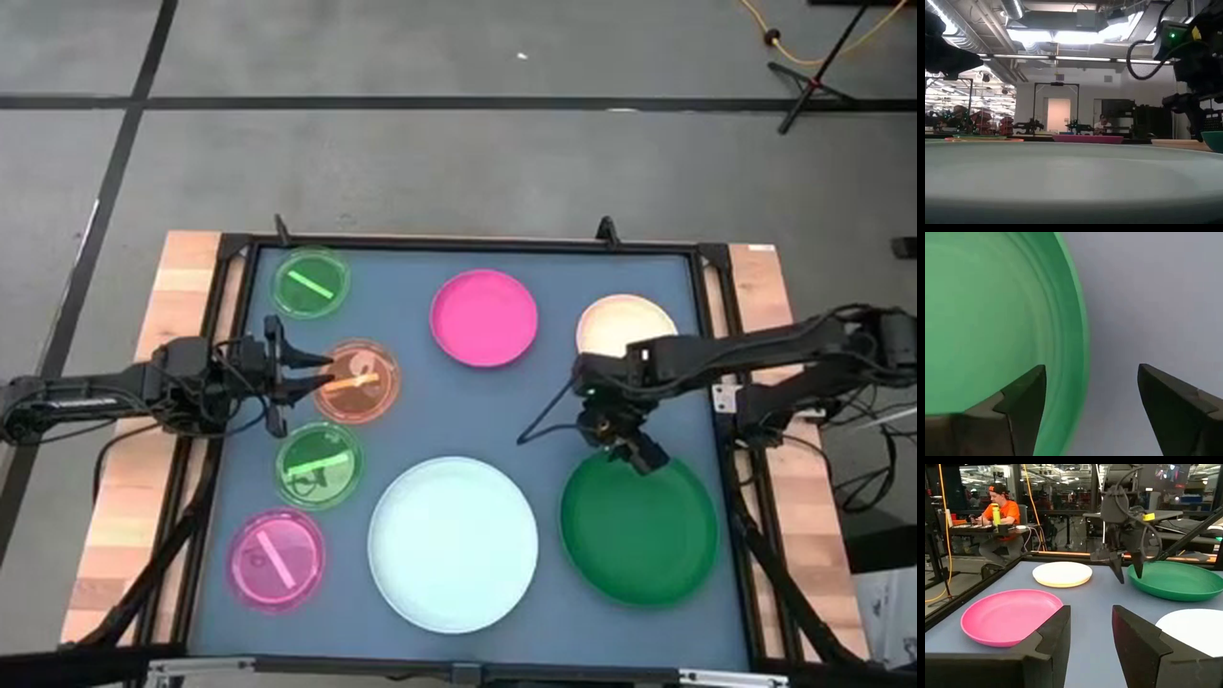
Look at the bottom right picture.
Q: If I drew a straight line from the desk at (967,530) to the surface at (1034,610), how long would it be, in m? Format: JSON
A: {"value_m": 1.9}
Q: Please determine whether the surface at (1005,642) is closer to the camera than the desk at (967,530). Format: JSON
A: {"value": true}
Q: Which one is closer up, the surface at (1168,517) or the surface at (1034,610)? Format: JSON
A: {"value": "surface at (1034,610)"}
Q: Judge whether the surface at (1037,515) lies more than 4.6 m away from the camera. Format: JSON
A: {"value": false}
